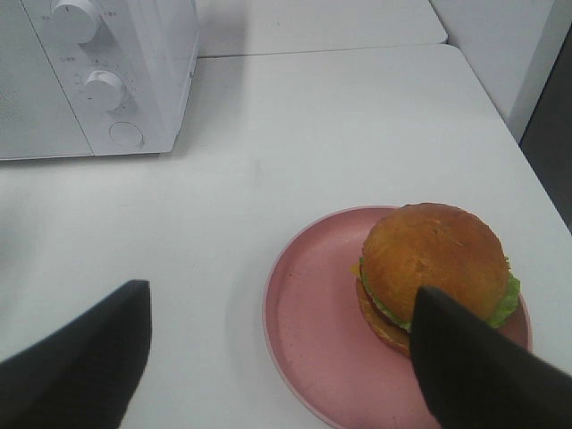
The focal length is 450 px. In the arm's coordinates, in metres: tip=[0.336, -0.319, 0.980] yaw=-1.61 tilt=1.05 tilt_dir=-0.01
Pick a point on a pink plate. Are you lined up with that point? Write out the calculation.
Pink plate: pixel (313, 340)
Spot straight below the gripper: below the picture
Gap right in the picture ≈ 0.015 m
Gap up in the picture ≈ 0.090 m
Picture right, in the arm's axes = (cos(yaw), sin(yaw)) = (cos(-1.61), sin(-1.61)) = (-0.039, -0.999)
Picture up, in the arm's axes = (-sin(yaw), cos(yaw)) = (0.999, -0.039)
Move = gap right × picture right + gap up × picture up = 0.015 × (-0.039, -0.999) + 0.090 × (0.999, -0.039) = (0.089, -0.018) m
New position = tip + move = (0.336, -0.319) + (0.089, -0.018) = (0.425, -0.337) m
Distance to move = √(0.089² + (-0.018)²) = 0.091 m
Lined up (within 0.02 m)? 0.091 ≥ 0.02, so no
